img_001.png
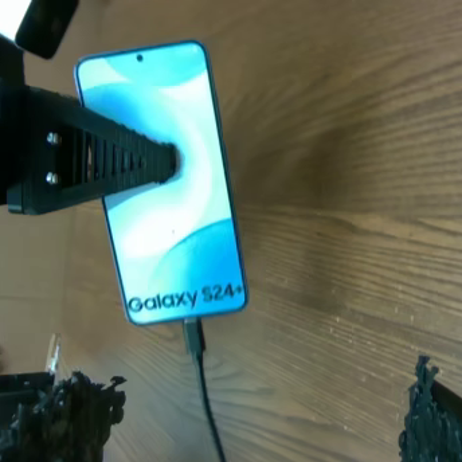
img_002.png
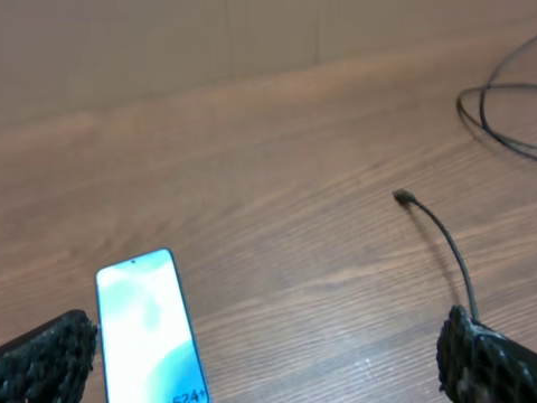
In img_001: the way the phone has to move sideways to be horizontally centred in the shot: right.
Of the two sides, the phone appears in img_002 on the left.
